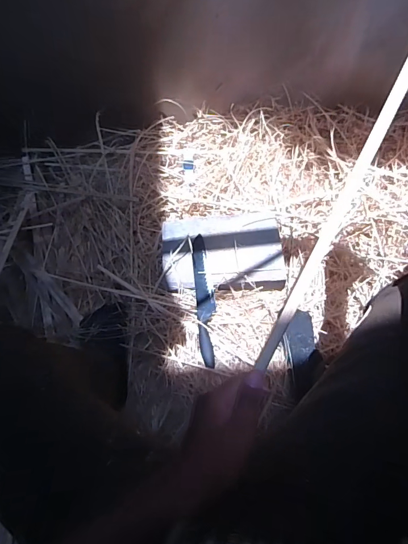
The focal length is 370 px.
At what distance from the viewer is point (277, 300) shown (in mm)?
870

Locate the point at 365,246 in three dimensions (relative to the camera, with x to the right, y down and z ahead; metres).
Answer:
(0.421, -0.067, 0.951)

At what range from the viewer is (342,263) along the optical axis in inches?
36.49

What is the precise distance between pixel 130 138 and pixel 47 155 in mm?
252

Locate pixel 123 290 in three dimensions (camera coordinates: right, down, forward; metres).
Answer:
(-0.197, 0.045, 0.897)

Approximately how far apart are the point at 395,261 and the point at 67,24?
3.296ft

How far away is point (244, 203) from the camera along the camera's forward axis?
3.155ft

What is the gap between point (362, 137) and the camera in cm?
111.2

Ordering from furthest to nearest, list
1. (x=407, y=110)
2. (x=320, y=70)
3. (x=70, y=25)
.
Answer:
(x=407, y=110), (x=320, y=70), (x=70, y=25)

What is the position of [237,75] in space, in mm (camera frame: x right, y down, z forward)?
(89, -525, 974)

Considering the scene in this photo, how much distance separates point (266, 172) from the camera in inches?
39.66

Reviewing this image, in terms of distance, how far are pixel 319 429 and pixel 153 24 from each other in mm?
919

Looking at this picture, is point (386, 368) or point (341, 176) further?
point (341, 176)

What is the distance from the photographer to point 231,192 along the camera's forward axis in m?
0.985

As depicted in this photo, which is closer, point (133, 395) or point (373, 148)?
point (373, 148)

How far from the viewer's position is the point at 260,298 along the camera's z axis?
870mm

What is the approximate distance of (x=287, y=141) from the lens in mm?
1032

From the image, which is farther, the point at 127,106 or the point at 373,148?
the point at 127,106

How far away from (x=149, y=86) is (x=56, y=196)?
39.7 cm

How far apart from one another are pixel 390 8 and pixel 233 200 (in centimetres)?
56.3

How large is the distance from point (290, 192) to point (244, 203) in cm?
13.3

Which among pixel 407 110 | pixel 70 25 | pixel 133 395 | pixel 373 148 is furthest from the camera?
pixel 407 110

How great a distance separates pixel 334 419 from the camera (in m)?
0.431
